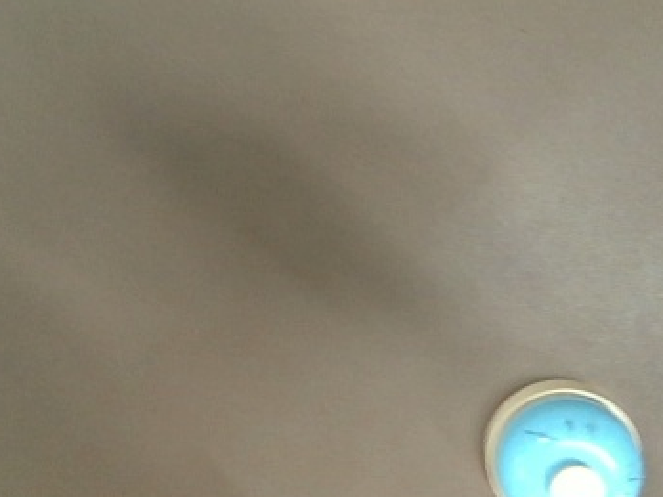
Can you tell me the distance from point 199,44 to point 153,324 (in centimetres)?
12.4

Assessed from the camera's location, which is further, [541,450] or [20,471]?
[20,471]

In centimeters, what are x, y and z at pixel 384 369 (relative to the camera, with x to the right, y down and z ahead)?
(2.4, 5.4, 32.4)

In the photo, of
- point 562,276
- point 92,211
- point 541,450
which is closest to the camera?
point 541,450

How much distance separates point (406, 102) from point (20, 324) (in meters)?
0.202

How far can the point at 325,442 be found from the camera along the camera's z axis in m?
0.331

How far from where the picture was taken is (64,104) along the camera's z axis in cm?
32.9

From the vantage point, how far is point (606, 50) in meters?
0.299

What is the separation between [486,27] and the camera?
0.997 feet

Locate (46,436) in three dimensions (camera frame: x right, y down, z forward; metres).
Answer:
(-0.134, 0.089, 0.347)

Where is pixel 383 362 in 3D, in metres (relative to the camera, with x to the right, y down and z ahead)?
(0.023, 0.050, 0.324)

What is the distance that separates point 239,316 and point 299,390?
0.043 meters

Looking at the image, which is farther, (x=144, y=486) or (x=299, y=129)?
(x=144, y=486)

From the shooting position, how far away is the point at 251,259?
32.6 cm

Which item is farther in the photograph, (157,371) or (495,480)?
(157,371)

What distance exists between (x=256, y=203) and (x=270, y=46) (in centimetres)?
6.6

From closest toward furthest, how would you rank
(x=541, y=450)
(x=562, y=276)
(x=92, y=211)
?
(x=541, y=450)
(x=562, y=276)
(x=92, y=211)

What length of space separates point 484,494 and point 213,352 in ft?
0.449

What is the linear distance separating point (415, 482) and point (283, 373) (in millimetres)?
77

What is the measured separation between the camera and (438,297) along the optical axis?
318 mm

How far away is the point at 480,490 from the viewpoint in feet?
1.065

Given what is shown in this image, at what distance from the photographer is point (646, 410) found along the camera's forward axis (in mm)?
312

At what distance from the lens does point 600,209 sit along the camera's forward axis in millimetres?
306
